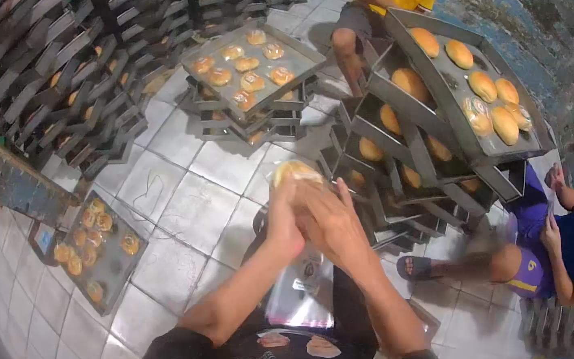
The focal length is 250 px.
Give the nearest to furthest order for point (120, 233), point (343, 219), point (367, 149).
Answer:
point (343, 219) < point (367, 149) < point (120, 233)

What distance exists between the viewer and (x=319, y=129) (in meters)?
1.262

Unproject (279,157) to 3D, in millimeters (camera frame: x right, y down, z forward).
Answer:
(-37, -104, 1178)

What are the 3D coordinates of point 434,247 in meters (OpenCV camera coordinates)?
(0.703, 0.315, 1.002)

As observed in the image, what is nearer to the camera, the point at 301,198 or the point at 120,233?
the point at 301,198

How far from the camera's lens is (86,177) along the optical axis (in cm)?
101.7

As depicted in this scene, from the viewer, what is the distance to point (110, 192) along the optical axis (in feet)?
3.347

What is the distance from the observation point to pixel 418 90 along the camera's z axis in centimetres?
46.1

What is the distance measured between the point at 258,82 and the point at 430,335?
4.068ft

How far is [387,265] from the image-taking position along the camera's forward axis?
3.342 feet

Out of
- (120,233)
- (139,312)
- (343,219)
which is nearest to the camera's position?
(343,219)

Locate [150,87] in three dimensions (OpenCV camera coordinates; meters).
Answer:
(-0.818, -0.563, 1.260)

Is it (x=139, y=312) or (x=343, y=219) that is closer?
(x=343, y=219)

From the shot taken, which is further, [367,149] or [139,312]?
[139,312]

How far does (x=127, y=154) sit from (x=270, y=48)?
2.911 ft

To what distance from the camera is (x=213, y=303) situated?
0.348m

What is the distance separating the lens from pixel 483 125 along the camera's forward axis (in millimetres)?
377

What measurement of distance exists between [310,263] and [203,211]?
678 mm

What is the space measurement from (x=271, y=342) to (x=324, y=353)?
91 mm

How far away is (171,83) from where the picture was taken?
4.341 ft

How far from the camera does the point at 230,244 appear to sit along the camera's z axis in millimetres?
1009

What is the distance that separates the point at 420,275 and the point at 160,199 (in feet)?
4.189

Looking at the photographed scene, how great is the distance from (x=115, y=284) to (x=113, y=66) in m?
0.980
